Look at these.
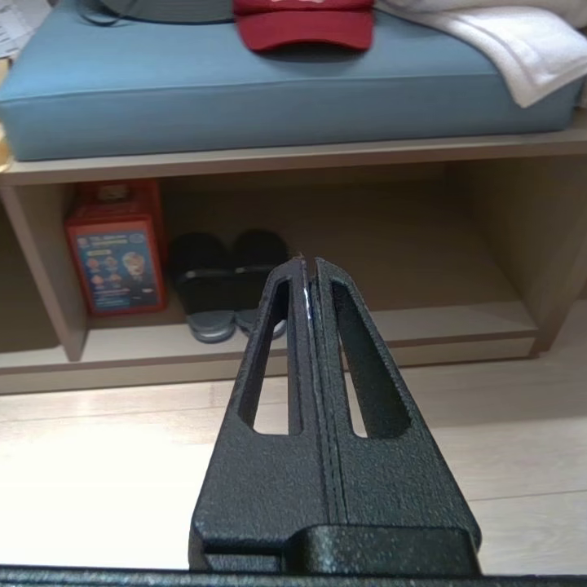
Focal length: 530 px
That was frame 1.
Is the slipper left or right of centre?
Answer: left
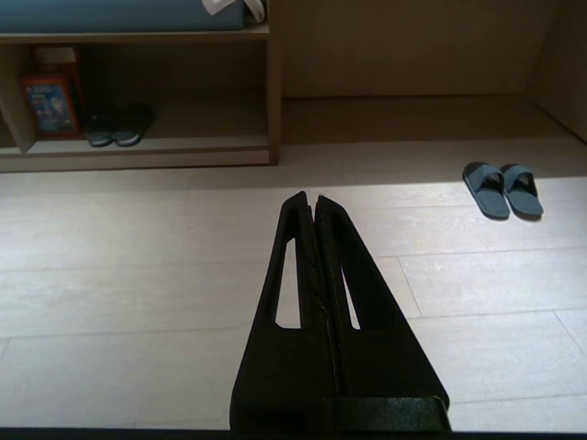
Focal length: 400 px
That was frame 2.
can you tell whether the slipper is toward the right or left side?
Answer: right
